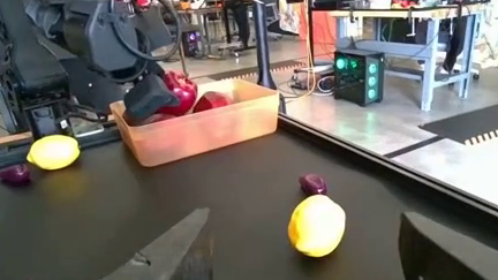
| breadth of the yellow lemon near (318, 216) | 1.9 inches |
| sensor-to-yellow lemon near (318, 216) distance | 13.5 inches |
